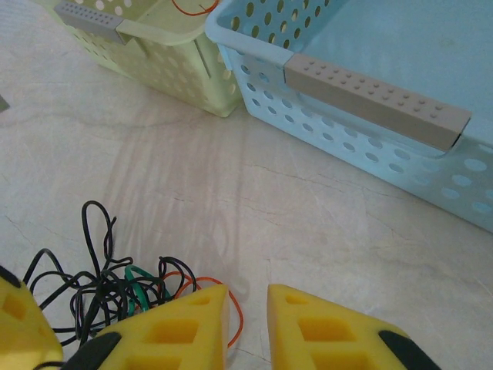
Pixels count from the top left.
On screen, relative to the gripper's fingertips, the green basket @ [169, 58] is higher.
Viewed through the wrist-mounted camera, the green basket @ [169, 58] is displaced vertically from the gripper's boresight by 6.0cm up.
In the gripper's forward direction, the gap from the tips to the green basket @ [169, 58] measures 15.7cm.
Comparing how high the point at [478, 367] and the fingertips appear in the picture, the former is lower.
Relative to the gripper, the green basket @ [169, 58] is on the left.
